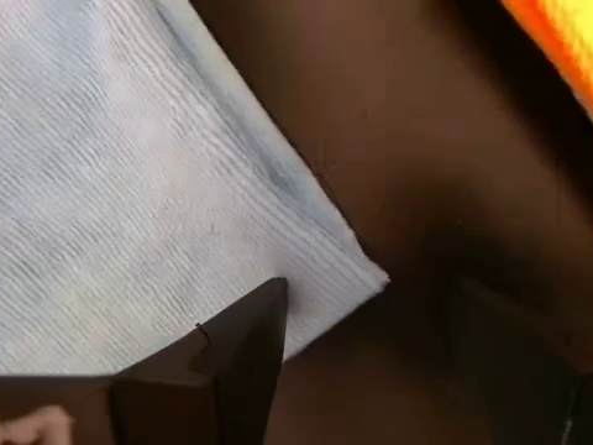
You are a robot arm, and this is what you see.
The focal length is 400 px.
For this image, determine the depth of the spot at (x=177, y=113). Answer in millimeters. 116 mm
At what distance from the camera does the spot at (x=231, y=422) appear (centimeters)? 6.5 cm
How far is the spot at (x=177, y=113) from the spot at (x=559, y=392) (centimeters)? 11.0 cm
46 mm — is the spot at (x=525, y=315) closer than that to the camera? No
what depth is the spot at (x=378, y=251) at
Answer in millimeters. 114 mm
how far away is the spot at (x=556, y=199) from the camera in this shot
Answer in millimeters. 101 mm
